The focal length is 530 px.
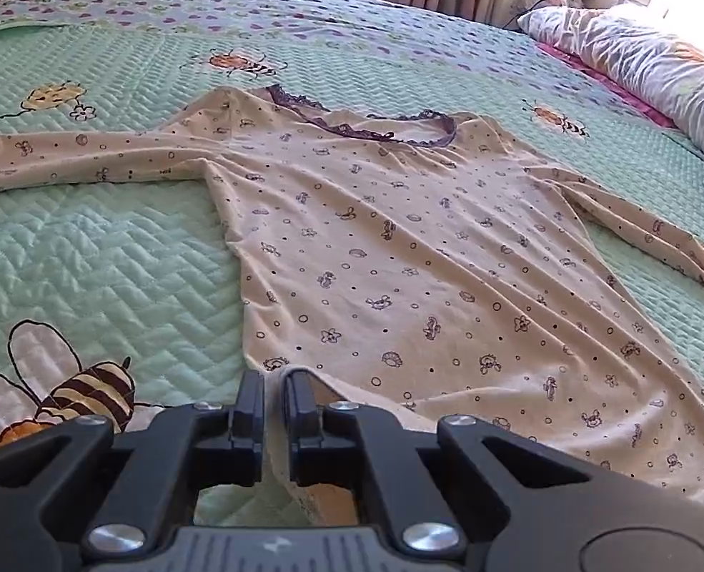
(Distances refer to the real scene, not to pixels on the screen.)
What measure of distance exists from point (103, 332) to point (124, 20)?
2.871 feet

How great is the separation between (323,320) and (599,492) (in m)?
0.292

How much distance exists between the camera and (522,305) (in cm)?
41.7

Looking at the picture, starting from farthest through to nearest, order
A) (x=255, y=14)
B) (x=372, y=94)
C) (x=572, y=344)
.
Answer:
(x=255, y=14)
(x=372, y=94)
(x=572, y=344)

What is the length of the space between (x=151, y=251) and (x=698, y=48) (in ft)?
5.111

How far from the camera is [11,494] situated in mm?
60

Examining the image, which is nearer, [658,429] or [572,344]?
[658,429]

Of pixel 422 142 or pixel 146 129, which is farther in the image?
pixel 422 142

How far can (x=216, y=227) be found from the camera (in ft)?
1.373

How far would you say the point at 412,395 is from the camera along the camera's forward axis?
1.065 feet

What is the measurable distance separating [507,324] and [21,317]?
0.338 m

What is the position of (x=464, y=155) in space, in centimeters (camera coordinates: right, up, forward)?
(14.2, 15.9, 64.2)

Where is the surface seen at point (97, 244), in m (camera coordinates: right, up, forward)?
(-0.182, 0.029, 0.354)

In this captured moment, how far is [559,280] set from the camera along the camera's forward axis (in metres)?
0.464

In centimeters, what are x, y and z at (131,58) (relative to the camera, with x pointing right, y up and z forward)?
(-32.2, 33.8, 69.5)

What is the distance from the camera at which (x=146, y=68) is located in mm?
671

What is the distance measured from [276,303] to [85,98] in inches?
15.70

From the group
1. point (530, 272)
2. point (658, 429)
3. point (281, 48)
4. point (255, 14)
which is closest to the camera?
point (658, 429)

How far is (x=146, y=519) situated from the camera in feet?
0.201

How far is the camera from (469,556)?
0.061m

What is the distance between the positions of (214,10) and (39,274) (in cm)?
96.7

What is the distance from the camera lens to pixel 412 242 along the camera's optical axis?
444mm

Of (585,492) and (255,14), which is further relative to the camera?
(255,14)
